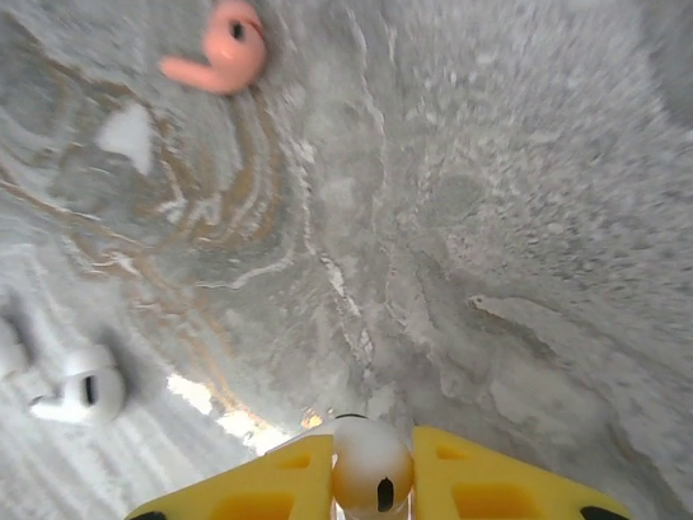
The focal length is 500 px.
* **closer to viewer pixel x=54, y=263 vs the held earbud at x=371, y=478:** The held earbud at x=371, y=478
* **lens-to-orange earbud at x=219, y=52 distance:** 12 cm
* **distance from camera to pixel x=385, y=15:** 12 cm
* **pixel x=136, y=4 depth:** 15 cm
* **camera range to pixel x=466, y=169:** 11 cm
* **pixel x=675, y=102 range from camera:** 10 cm
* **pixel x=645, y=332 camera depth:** 10 cm
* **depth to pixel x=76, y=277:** 15 cm
